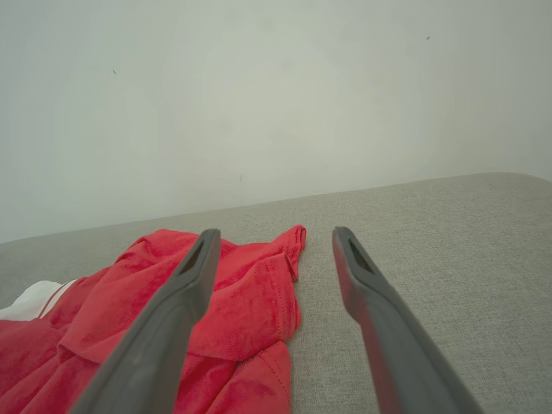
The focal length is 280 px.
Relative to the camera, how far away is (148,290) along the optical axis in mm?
234

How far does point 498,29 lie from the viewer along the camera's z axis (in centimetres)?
47.1

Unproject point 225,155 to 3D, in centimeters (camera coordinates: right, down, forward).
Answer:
(-10.4, -10.7, 60.5)

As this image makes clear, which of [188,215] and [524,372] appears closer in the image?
[524,372]

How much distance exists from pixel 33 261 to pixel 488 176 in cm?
70.8

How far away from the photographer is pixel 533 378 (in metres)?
0.15

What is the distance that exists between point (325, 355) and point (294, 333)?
1.18 inches

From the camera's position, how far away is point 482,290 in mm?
217

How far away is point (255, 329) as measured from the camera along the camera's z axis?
0.19 metres

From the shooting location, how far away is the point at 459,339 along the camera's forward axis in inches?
7.28

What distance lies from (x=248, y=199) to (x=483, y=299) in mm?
493

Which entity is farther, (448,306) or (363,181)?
(363,181)

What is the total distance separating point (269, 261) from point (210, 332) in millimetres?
68

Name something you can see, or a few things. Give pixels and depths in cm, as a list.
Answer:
- red garment (125, 299): 22.5 cm

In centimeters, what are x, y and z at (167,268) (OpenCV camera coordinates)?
(-9.7, 5.6, 25.1)

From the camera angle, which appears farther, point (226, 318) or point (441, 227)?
point (441, 227)

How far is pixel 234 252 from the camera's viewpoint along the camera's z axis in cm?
30.4

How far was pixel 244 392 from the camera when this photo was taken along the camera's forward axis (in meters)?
0.16
